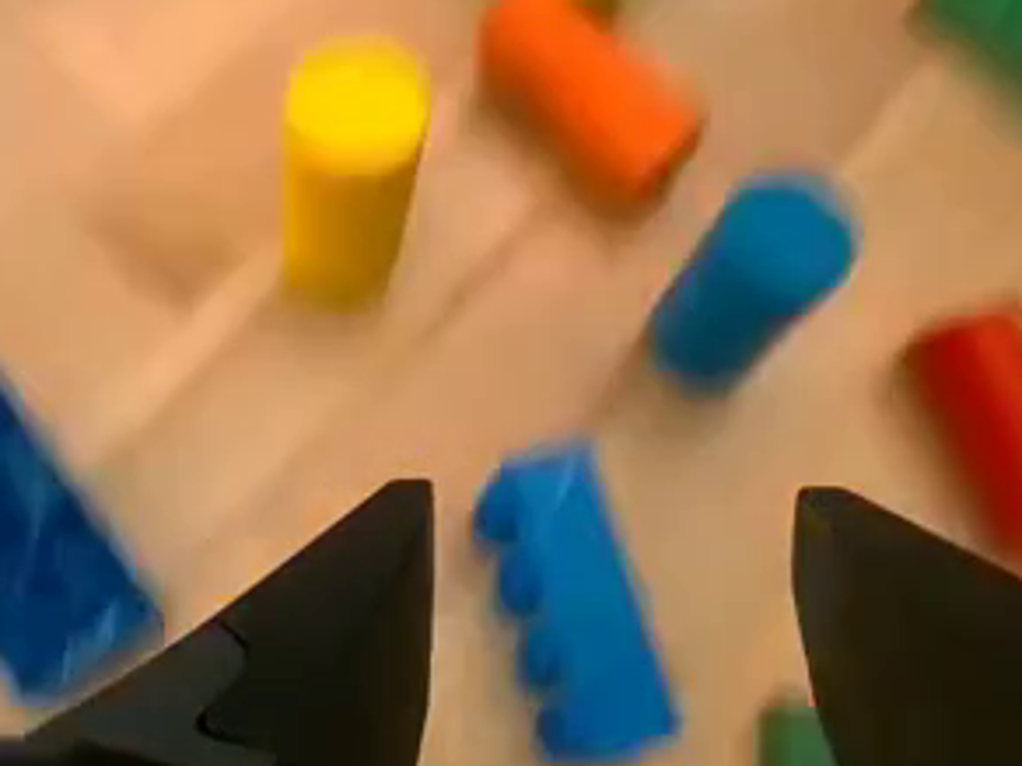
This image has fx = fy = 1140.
What is the position of the blue cylinder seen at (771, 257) expressed in the camera frame? Axes: x right, y down, z forward. Answer in cm. Answer: (5.9, -1.7, 23.4)
